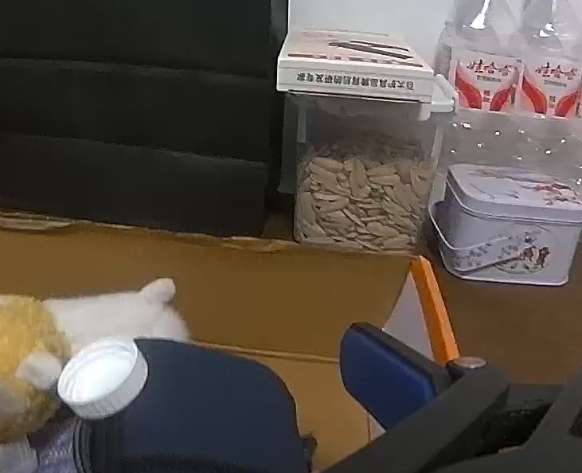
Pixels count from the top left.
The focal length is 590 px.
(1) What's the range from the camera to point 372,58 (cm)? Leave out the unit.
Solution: 35.9
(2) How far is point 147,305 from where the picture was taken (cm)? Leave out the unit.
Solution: 26.5
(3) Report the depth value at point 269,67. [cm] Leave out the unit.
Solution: 39.3
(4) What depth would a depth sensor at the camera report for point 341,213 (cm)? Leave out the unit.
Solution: 43.3
